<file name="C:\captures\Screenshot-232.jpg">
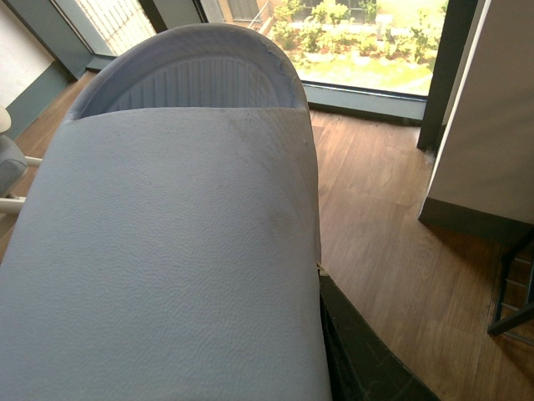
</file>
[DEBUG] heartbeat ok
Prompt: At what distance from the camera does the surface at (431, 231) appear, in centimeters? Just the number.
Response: 79.4

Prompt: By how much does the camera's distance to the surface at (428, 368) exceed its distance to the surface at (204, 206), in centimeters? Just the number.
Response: 58.5

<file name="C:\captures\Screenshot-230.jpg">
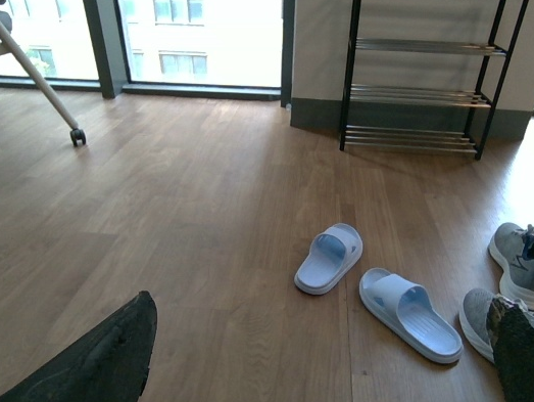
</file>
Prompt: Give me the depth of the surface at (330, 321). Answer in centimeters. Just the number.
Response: 73.2

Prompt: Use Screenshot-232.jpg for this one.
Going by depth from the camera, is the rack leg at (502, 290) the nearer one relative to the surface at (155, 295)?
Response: no

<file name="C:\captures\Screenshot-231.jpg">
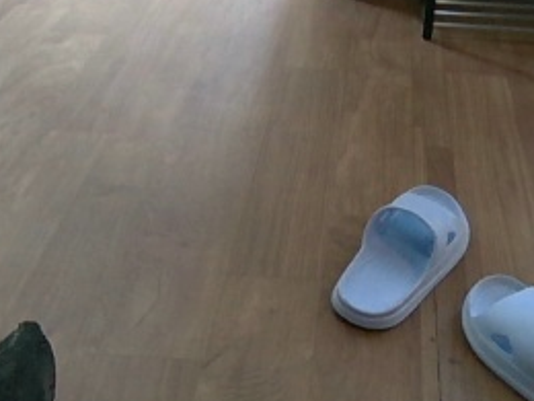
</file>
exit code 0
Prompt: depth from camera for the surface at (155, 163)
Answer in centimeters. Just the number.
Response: 108.3

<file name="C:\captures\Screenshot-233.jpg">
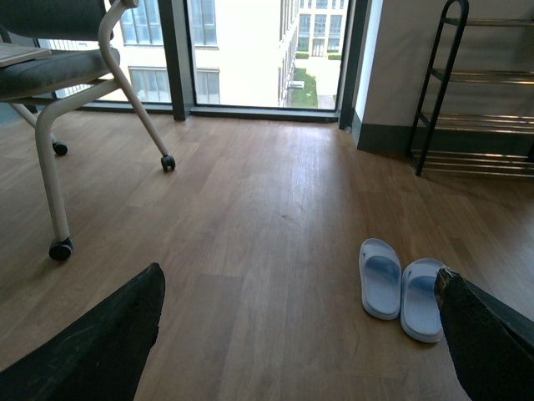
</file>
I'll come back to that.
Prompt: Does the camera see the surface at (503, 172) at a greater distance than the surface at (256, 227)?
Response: yes

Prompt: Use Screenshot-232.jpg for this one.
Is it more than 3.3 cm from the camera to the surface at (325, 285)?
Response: yes

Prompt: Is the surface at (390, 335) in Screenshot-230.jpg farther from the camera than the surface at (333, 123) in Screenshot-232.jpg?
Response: no

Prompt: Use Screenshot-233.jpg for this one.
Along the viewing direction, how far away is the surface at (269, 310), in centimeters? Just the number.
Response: 69.4

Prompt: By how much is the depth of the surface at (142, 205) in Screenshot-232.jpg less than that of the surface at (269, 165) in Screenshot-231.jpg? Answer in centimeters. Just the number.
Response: 99.9

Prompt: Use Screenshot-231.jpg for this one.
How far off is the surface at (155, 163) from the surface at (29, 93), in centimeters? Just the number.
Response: 31.2

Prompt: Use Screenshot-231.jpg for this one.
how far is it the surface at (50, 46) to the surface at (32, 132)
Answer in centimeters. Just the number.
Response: 31.0

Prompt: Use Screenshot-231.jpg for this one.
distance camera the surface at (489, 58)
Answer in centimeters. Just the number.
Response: 132.3

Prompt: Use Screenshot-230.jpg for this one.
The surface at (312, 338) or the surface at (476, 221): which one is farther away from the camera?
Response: surface at (476, 221)

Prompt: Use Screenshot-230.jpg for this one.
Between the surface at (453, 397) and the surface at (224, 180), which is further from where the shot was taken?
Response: surface at (224, 180)

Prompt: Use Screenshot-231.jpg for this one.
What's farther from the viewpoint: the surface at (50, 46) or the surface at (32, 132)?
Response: surface at (50, 46)

